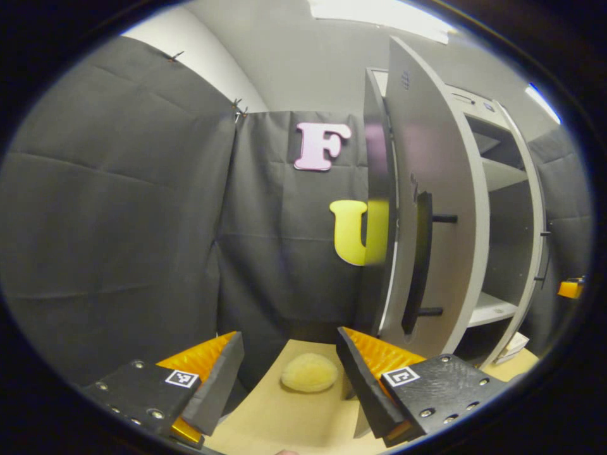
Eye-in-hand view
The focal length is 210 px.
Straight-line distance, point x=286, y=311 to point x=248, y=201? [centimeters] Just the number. 60.2
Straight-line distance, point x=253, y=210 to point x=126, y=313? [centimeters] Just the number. 71.1
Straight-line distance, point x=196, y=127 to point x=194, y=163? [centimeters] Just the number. 20.5
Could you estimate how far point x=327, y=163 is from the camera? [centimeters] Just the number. 93.8
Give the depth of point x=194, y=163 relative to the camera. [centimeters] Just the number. 72.2
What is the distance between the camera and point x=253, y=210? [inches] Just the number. 35.0
